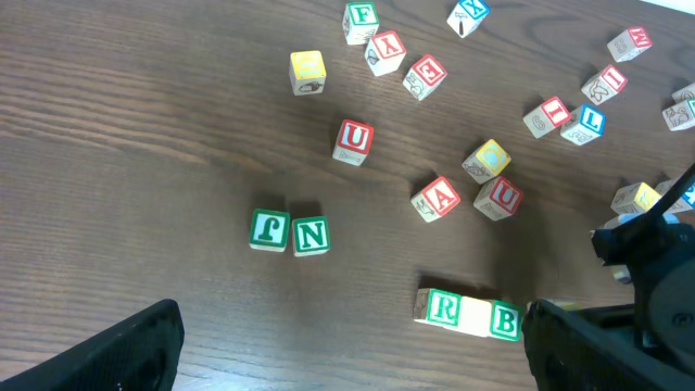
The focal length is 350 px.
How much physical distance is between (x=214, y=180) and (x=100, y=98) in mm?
131

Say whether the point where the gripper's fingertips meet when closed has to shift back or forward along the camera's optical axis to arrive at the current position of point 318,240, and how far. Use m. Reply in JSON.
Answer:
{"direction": "forward", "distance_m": 0.204}

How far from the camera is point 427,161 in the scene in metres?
0.375

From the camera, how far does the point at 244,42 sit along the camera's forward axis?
14.55 inches

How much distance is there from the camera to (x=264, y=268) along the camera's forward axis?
0.313 m

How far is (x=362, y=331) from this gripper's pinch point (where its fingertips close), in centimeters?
23.8

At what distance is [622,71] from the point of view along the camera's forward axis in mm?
475

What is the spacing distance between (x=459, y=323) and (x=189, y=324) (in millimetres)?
228

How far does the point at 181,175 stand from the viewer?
320 millimetres

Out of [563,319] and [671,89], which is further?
[671,89]

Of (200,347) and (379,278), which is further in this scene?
(379,278)

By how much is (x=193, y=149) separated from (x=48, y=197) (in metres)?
0.122

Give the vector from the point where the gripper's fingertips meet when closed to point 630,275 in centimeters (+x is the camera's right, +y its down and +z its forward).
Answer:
(17.3, 1.5, 11.9)

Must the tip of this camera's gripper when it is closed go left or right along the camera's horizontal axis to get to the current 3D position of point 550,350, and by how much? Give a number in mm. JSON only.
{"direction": "right", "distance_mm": 46}

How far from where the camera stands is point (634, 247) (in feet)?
0.700

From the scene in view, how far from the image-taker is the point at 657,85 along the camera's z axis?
1.579 ft

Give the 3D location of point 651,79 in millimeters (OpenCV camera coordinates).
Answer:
(416, -160, 482)

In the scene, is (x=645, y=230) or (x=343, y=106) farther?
(x=343, y=106)

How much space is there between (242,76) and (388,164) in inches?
6.83

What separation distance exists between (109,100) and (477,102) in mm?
382

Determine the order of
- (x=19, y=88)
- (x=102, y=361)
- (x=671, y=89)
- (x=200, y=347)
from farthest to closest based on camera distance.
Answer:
(x=671, y=89) → (x=19, y=88) → (x=200, y=347) → (x=102, y=361)

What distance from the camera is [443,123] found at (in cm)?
39.2

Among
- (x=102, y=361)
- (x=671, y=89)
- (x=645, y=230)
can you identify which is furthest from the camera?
(x=671, y=89)

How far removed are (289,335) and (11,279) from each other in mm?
221

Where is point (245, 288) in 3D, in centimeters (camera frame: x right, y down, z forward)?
(-9.0, 8.0, 30.6)

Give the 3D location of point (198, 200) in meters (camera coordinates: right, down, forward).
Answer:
(-0.137, 0.004, 0.317)

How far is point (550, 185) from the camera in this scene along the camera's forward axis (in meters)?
0.400
